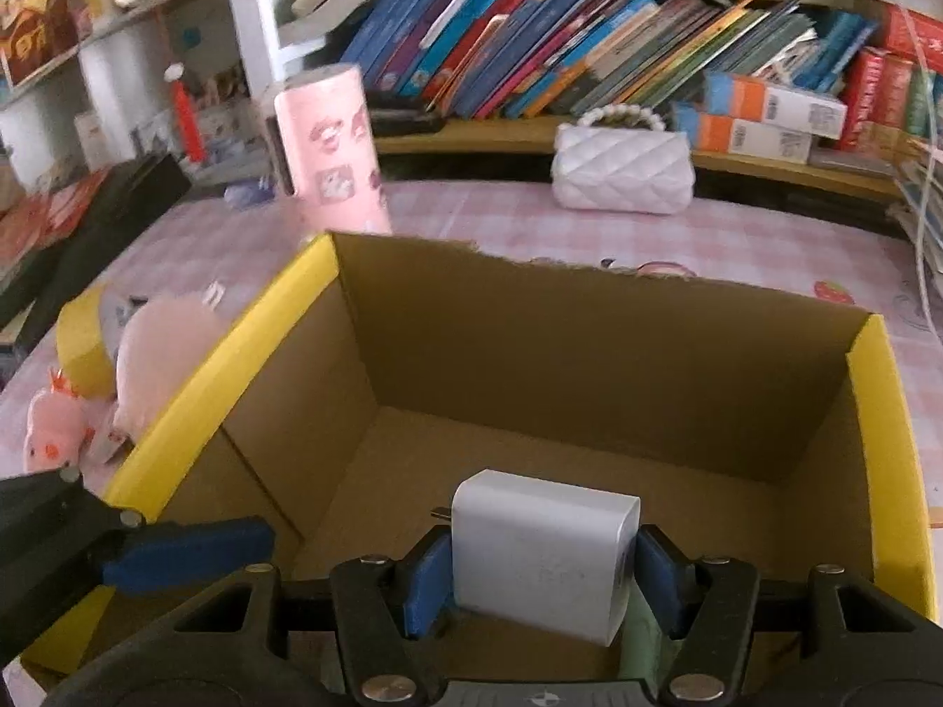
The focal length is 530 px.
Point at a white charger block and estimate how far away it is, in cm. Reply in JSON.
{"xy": [539, 551], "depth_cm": 11.5}
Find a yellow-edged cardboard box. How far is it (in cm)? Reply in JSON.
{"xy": [391, 368], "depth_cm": 26.6}
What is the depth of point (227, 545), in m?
0.13
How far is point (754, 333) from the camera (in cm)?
18.9
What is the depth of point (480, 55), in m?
0.47
